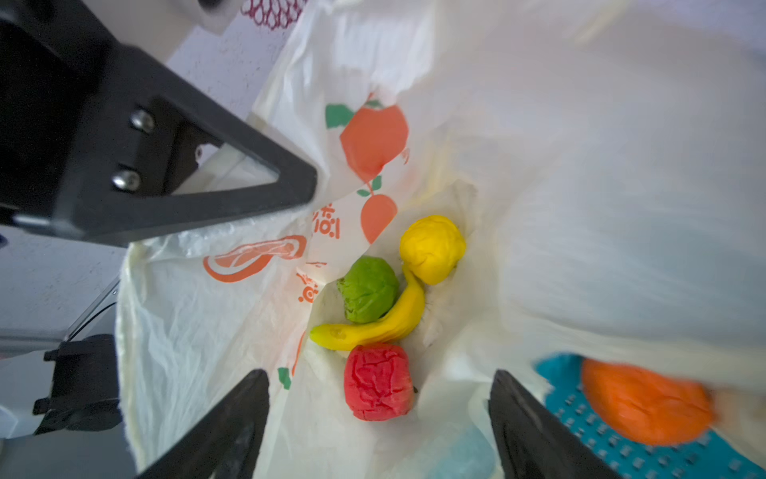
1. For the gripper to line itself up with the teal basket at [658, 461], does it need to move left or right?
right
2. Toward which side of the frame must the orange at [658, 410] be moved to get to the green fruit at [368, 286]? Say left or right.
left
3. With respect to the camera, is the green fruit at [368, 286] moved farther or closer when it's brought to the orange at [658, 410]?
closer
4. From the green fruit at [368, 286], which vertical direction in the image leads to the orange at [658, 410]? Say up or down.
down
